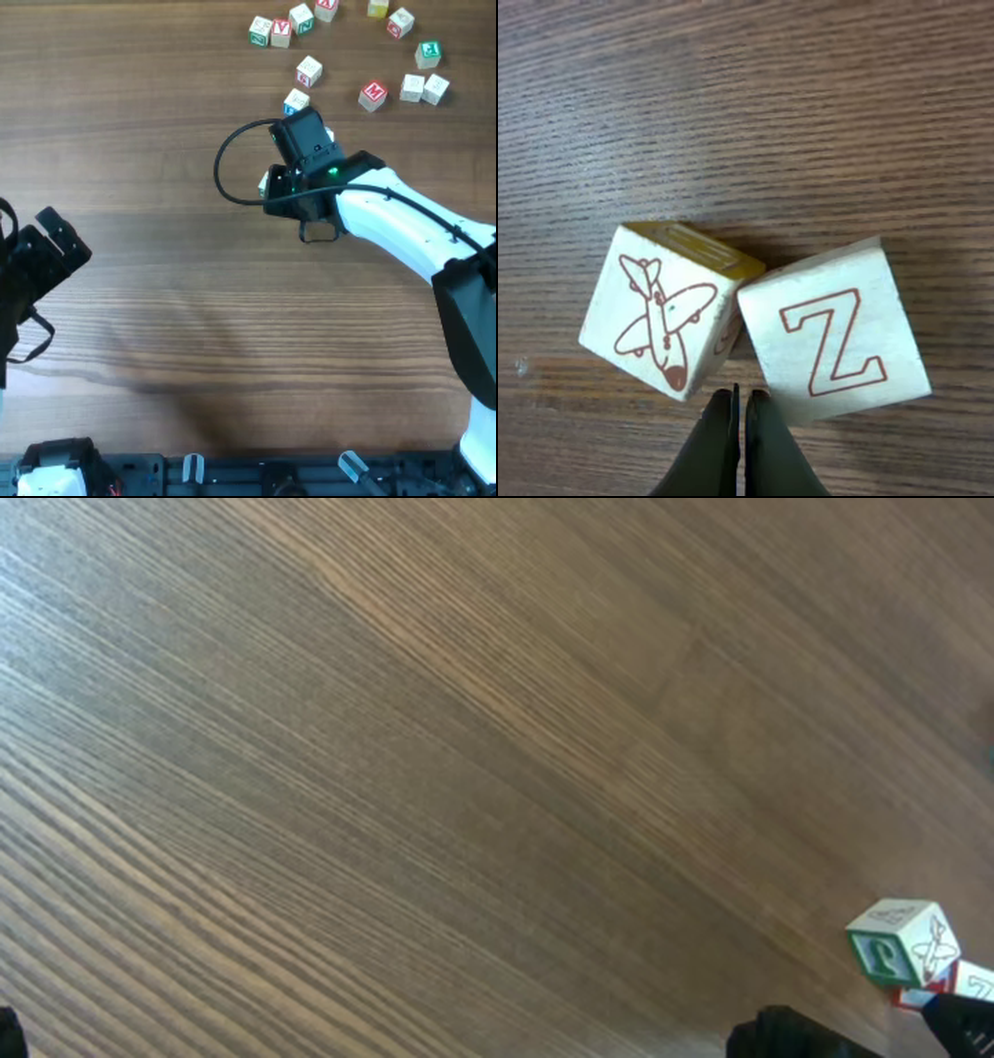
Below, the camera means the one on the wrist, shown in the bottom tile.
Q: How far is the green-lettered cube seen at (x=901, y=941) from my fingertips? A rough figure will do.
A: roughly 35 cm
